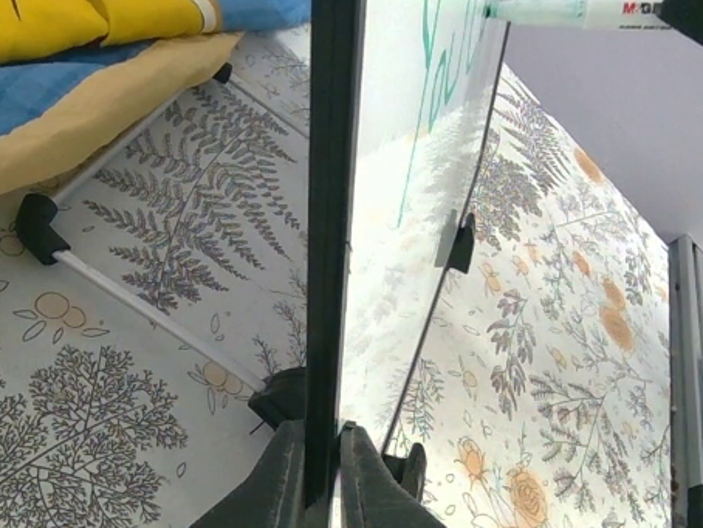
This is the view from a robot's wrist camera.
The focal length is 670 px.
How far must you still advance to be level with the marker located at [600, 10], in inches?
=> 5.3 inches.
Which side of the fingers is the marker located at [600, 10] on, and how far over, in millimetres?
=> 85 millimetres right.
